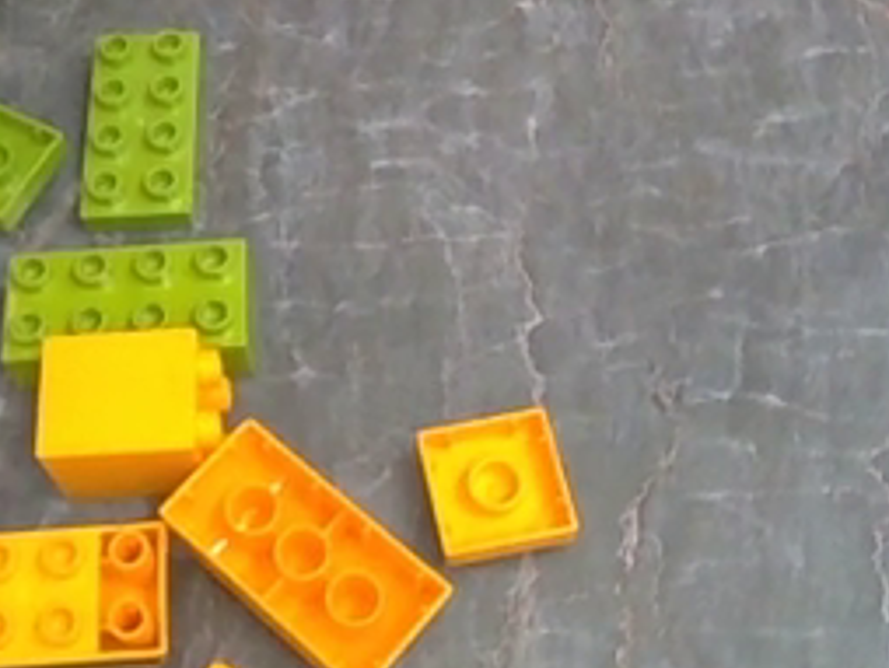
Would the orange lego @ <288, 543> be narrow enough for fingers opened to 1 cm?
no
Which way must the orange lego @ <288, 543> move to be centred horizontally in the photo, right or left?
right
